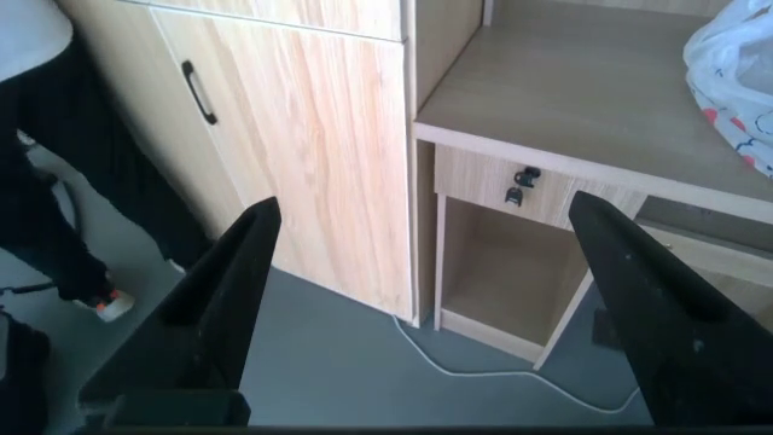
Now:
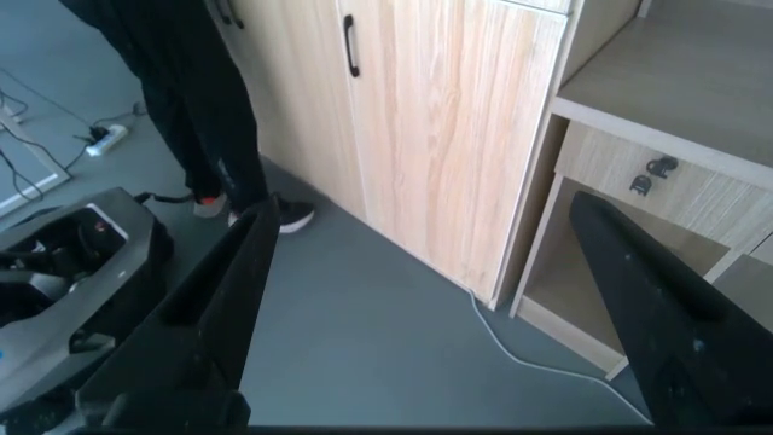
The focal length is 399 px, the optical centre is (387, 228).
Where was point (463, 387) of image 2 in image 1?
[401, 416]
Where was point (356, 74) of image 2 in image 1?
[214, 121]
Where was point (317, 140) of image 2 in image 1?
[195, 191]
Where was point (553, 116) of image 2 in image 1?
[418, 141]
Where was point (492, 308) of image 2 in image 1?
[416, 326]
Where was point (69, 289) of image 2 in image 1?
out of view
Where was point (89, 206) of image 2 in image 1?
out of view
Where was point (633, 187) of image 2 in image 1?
[508, 199]
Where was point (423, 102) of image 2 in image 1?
[289, 141]
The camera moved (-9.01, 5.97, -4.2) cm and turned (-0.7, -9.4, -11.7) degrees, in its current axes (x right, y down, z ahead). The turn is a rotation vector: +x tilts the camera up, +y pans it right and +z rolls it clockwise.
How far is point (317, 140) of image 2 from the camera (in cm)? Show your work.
Same point in image 1: (195, 191)
Lens distortion: small
With the camera's turn undone = (195, 191) rotated by (0.7, 9.4, 11.7) degrees = (281, 159)
Disparity in x = 281 - 317 = -36 px
Pixels from centre = 281 - 387 = -106 px
Depth = (focal length * move right - pixels from centre * move ahead) / disparity = (399 * (-9.01) - (-106) * (-4.2)) / (-36) = (-3594.99 - 445.2) / (-36) = -4040.19 / (-36) = 112.2 cm
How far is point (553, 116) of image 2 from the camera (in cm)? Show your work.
Same point in image 1: (418, 141)
Lens distortion: small
With the camera's turn undone = (418, 141) rotated by (0.7, 9.4, 11.7) degrees = (503, 148)
Disparity in x = 503 - 553 = -50 px
Pixels from centre = 503 - 387 = 116 px
Depth = (focal length * move right - pixels from centre * move ahead) / disparity = (399 * (-9.01) - 116 * (-4.2)) / (-50) = (-3594.99 - (-487.2)) / (-50) = -3107.79 / (-50) = 62.2 cm
